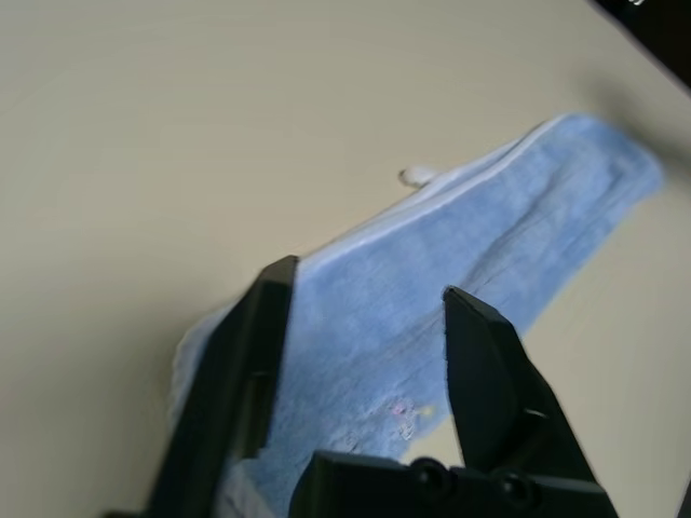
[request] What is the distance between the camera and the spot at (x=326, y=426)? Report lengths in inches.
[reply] 7.0 inches.
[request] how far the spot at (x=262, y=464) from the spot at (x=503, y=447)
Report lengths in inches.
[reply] 4.2 inches.
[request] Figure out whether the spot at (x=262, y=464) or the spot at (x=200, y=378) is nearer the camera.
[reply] The spot at (x=200, y=378).
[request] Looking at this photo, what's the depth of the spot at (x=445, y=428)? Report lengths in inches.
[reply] 7.8 inches.
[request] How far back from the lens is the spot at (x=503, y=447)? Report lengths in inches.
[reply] 3.4 inches.
